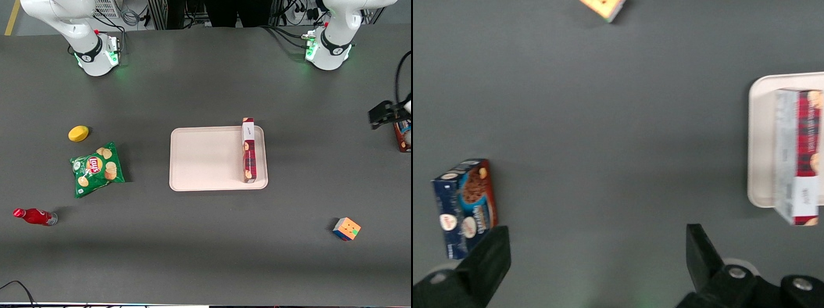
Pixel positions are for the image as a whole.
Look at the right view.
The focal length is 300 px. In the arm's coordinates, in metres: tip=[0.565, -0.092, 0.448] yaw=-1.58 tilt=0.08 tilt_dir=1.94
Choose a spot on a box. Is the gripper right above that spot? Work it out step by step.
Box: pixel (797, 156)
Spot straight below the gripper: (626, 112)
Gap right in the picture ≈ 0.282 m
Gap up in the picture ≈ -0.058 m
Picture right, in the arm's axes = (cos(yaw), sin(yaw)) = (cos(-1.58), sin(-1.58)) = (-0.009, -1.000)
Picture up, in the arm's axes = (-sin(yaw), cos(yaw)) = (1.000, -0.009)
Move = gap right × picture right + gap up × picture up = 0.282 × (-0.009, -1.000) + (-0.058) × (1.000, -0.009) = (-0.061, -0.281) m
Goal = tip + move = (0.565, -0.092) + (-0.061, -0.281) = (0.504, -0.373) m
Length of the move = √((-0.061)² + (-0.281)²) = 0.288 m
Lined up (within 0.02 m)? 0.288 ≥ 0.02, so no
